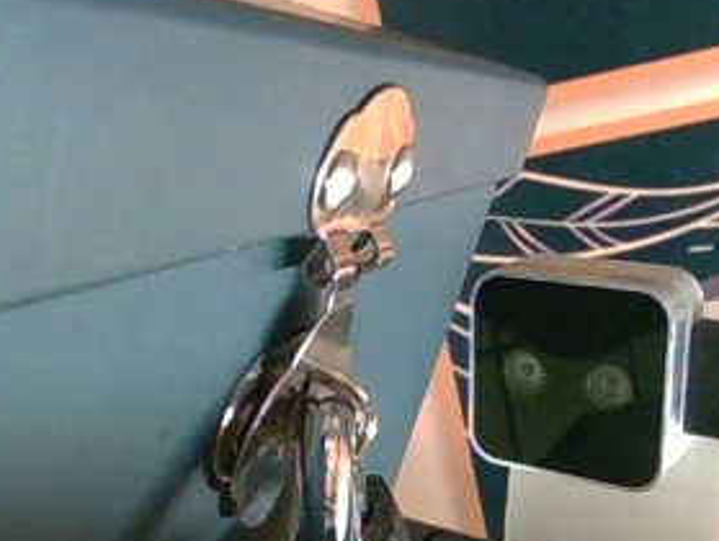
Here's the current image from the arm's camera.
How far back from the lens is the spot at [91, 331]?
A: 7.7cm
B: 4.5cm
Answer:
A
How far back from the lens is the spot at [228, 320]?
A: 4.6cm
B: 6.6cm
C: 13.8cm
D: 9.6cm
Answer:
D
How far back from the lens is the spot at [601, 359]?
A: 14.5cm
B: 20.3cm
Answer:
B
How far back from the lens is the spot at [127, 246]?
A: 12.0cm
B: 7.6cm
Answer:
B
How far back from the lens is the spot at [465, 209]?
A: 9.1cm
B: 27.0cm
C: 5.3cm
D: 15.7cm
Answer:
D
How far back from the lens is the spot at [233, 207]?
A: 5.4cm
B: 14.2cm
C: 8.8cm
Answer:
C
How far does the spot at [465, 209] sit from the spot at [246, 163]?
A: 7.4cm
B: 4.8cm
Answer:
A
